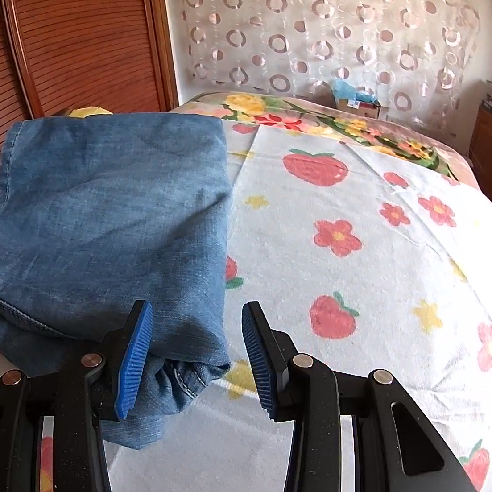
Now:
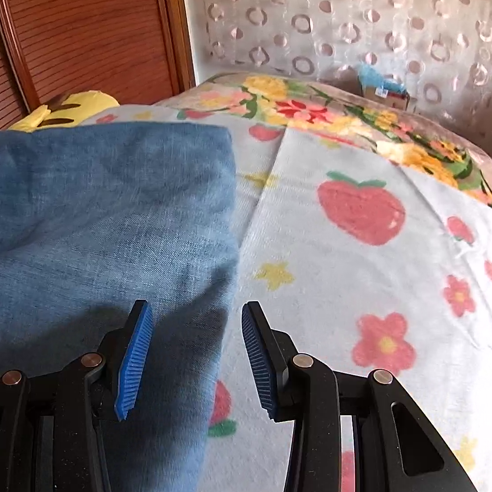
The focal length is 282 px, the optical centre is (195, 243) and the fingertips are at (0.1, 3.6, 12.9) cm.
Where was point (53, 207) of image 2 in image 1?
[102, 166]
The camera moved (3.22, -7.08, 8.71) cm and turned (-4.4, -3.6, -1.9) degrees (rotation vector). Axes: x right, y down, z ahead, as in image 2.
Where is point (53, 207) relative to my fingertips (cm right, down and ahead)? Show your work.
Same point in image 1: (102, 166)
Lens distortion: too large to triangulate
Depth ≈ 18.0 cm
Right of the camera ≈ -10.1 cm
Down from the camera ≈ -2.5 cm
From the fingertips = (right, down, depth) - fingertips = (-10.1, -2.5, 18.0) - (0.1, 3.6, 12.9) = (-10.2, -6.1, 5.1) cm
Between the fingers? no
